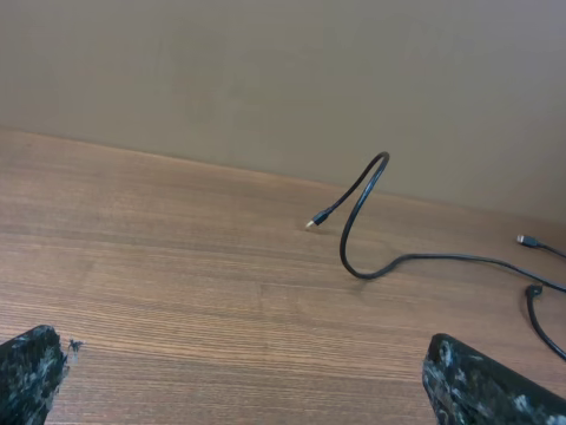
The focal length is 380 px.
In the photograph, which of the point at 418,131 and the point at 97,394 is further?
the point at 418,131

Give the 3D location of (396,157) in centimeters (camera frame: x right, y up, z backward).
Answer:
(19.0, 9.2, -66.3)

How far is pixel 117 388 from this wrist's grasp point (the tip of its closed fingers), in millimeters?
208

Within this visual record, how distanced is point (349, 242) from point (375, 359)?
0.621 ft

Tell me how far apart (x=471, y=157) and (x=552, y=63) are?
0.173 m

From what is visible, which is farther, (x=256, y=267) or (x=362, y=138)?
(x=362, y=138)

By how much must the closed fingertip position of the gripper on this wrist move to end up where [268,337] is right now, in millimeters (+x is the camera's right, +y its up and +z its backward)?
(-4, -74, -236)

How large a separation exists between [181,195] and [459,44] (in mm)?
459

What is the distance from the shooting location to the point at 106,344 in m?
0.279

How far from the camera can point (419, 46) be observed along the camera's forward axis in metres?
0.575

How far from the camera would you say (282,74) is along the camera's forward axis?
22.29 inches

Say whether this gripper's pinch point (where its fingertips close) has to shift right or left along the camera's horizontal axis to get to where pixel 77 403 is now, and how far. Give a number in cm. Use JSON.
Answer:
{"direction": "left", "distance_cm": 12.4}

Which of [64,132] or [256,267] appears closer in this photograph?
[256,267]

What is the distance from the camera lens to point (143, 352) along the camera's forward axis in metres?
0.282

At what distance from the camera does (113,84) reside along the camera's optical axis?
0.537 m

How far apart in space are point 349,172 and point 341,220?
0.133m

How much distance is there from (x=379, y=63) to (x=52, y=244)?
498mm

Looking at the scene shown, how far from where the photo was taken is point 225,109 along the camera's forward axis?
579mm

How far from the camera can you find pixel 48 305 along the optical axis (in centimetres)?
29.4

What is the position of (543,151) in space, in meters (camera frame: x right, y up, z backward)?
(0.446, 0.105, -0.696)

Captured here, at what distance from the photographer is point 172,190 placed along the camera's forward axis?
0.507 meters

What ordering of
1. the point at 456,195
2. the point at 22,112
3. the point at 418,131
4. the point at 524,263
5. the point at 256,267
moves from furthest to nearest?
the point at 456,195
the point at 418,131
the point at 524,263
the point at 22,112
the point at 256,267

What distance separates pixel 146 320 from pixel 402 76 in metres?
0.503

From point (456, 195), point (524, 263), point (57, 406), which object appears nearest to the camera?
point (57, 406)

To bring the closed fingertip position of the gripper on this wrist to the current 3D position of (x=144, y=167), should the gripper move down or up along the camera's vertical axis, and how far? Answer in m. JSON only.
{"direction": "up", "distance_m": 0.100}

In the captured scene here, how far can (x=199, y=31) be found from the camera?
52.0cm

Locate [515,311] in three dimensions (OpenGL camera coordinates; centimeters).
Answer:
(27.2, -11.6, -47.2)
